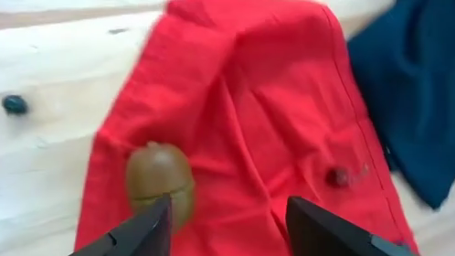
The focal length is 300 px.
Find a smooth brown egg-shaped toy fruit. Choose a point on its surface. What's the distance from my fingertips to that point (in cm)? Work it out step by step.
Where the fingertips would meet: at (235, 211), depth ~ 11.0 cm
Smooth brown egg-shaped toy fruit: at (158, 172), depth ~ 20.2 cm
Forward = object depth - fingertip depth = 20.2 - 11.0 = 9.2 cm
Right of the fingertips ~ -4.4 cm
Down from the fingertips ~ -1.1 cm
Straight-line distance = sqrt(forward**2 + right**2 + down**2) = sqrt(9.2**2 + (-4.4)**2 + (-1.1)**2) = 10.3 cm
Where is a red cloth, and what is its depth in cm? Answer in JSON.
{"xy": [239, 92], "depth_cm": 26.0}
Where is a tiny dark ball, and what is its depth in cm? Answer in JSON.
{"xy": [15, 103], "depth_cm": 20.9}
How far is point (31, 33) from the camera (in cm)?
22.0
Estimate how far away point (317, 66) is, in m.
0.284
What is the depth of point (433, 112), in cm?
31.3
